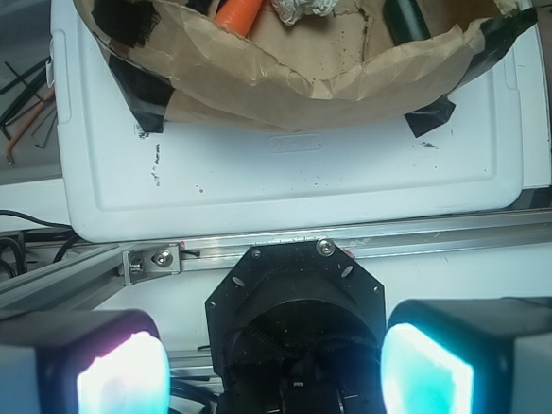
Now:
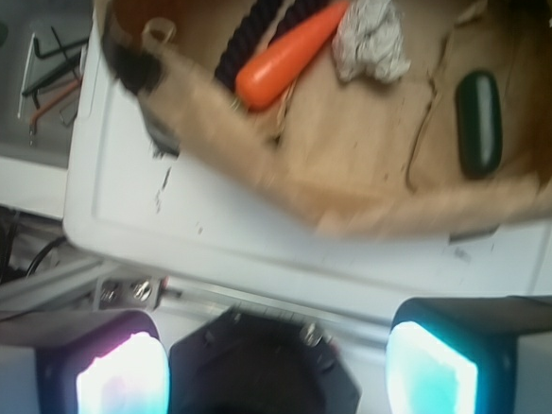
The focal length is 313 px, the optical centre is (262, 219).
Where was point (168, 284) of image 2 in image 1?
[186, 248]
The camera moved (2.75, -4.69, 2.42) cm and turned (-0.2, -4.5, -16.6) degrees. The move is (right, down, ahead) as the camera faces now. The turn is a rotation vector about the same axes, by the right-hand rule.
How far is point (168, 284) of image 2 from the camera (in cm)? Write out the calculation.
In image 1: (186, 248)
Lens distortion: small
Corrected for the turn = (186, 248) rotated by (0.2, 4.5, 16.6) degrees = (206, 227)
Parallax in y = 227 - 284 = -57 px
Pixels from centre = 227 - 219 = 8 px
Depth = (focal length * move down - pixels from centre * move ahead) / parallax = (313 * (-4.69) - 8 * 2.42) / (-57) = (-1467.97 - 19.36) / (-57) = -1487.33 / (-57) = 26.1 cm
